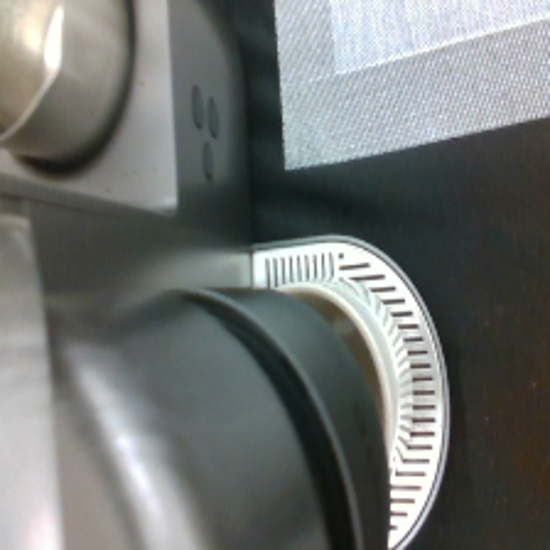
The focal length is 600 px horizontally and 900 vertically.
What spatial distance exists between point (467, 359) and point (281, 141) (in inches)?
6.51

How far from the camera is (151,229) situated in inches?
11.36

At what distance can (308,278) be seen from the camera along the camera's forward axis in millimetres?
411

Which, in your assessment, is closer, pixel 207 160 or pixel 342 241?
pixel 207 160

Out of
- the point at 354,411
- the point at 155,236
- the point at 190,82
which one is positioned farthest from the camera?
the point at 190,82

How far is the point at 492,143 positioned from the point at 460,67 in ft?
0.133

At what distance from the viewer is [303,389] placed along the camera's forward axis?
175 millimetres

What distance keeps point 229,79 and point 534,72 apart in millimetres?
199

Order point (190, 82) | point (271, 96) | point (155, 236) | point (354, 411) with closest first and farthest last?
1. point (354, 411)
2. point (155, 236)
3. point (190, 82)
4. point (271, 96)

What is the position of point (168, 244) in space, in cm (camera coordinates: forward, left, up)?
(30.4, 5.8, 1.1)

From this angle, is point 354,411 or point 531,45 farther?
point 531,45

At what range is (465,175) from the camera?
15.93 inches

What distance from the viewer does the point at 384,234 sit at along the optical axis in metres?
0.419

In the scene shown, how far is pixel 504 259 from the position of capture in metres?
0.397

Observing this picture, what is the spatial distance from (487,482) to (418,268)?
0.338 ft

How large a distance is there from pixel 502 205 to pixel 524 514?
134 millimetres

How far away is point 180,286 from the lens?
1.030 feet

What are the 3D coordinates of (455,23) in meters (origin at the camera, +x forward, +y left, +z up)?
(0.408, -0.115, 0.113)

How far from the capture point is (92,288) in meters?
0.241

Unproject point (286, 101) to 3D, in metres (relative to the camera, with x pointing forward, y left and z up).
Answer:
(0.439, -0.002, 0.084)

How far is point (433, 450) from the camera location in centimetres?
38.4

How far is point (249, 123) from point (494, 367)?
8.10 inches

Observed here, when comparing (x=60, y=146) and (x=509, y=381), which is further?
(x=509, y=381)
